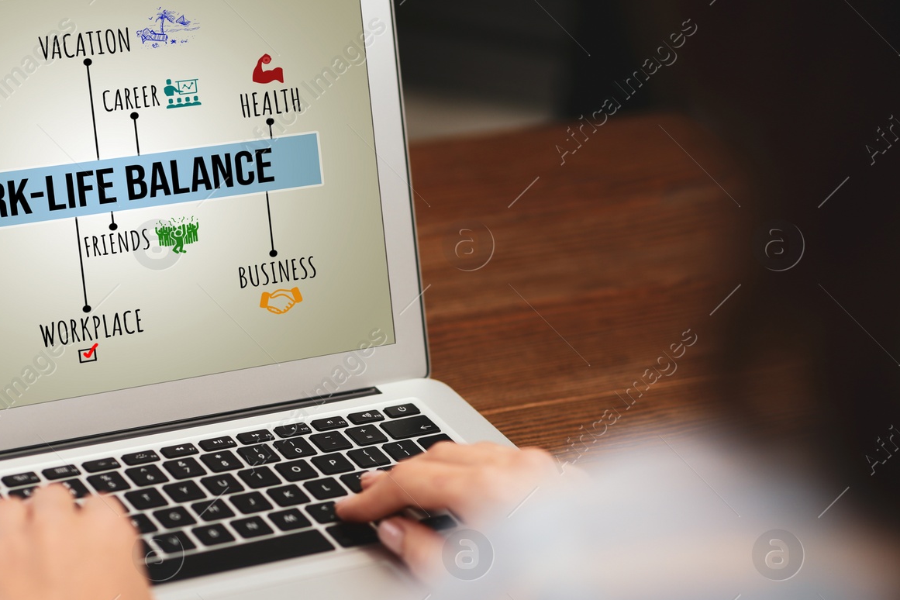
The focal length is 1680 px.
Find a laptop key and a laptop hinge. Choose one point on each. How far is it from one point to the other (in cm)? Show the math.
Laptop key: pixel (239, 555), depth ≈ 78.4 cm
Laptop hinge: pixel (120, 435), depth ≈ 89.7 cm
Gap across the image ≈ 8.7 cm
Depth gap = 89.7 - 78.4 = 11.3 cm
Total distance = √(gap across the image² + depth gap²) = √(8.7² + 11.3²) = 14.3 cm
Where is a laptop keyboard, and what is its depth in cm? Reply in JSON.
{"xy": [209, 493], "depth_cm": 82.8}
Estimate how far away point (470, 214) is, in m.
1.197
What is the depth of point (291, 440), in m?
0.881
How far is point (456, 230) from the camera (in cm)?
117.1
